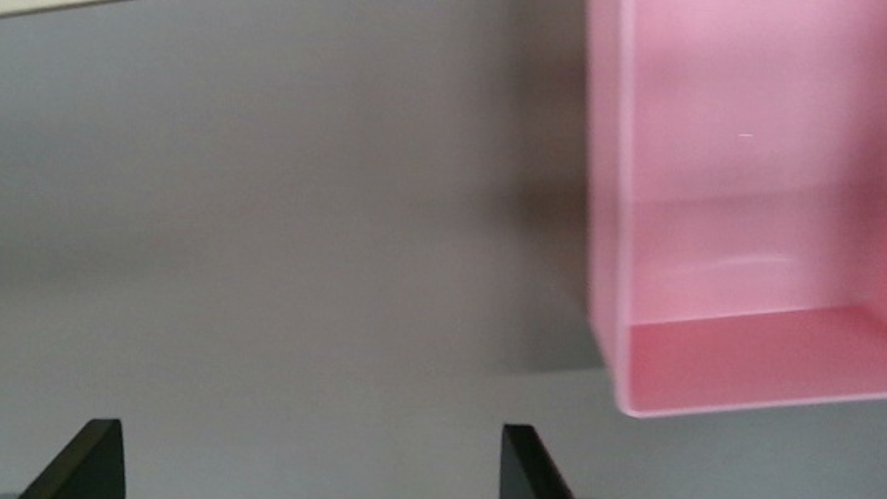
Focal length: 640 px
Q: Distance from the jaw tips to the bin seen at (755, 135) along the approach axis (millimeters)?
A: approx. 315 mm
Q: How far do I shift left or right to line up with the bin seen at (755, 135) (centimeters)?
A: right: 30.6 cm
